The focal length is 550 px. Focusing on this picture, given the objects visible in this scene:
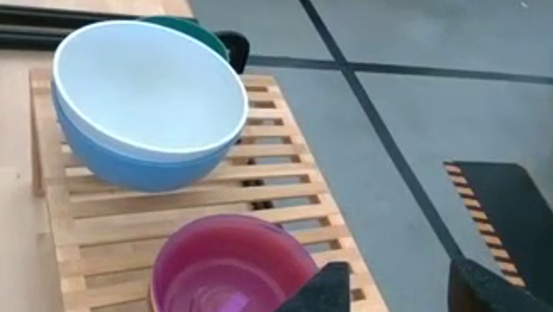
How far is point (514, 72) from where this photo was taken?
10.259ft

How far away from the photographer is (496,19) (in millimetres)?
3553

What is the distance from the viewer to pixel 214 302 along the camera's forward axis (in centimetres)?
40.2

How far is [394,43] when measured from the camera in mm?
2913

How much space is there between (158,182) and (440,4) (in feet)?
11.01

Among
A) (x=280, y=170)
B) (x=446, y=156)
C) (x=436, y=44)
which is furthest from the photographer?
(x=436, y=44)

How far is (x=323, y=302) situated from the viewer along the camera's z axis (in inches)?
3.24

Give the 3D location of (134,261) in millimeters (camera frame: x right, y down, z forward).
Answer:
(-108, 83, 436)

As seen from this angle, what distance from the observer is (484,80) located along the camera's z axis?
2942 mm

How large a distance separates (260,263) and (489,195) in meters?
2.05

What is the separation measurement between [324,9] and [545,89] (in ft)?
4.59

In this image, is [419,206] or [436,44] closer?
[419,206]

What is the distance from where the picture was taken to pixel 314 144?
2151mm

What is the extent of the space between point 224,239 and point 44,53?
1.735ft

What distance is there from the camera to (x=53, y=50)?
81.8cm

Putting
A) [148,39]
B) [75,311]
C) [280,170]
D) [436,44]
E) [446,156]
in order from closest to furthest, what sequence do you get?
[75,311]
[148,39]
[280,170]
[446,156]
[436,44]

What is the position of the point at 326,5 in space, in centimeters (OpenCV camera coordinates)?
(27.5, -79.6, 296.0)

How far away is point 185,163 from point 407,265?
156.1cm

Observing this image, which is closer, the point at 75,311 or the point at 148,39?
the point at 75,311

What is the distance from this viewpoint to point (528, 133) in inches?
106.57

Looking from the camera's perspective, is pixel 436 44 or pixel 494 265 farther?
pixel 436 44

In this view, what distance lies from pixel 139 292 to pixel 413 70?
100.59 inches

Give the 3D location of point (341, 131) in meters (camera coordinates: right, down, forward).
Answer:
(0.275, -0.099, 2.262)
